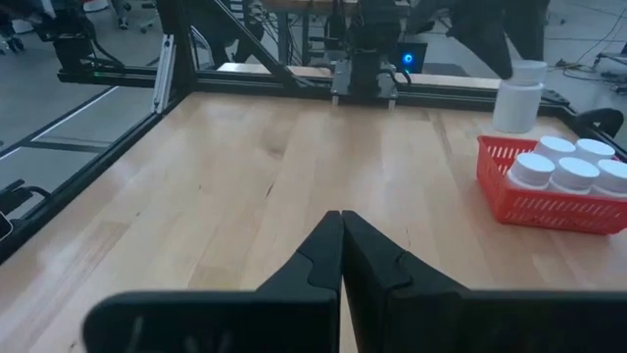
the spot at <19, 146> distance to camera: 81.5 inches
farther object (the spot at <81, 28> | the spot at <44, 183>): the spot at <81, 28>
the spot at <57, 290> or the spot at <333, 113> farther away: the spot at <333, 113>
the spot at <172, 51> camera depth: 23.7 inches
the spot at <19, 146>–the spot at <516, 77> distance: 108.3 inches
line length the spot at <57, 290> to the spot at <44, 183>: 5.8 inches
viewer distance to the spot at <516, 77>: 12.9 inches
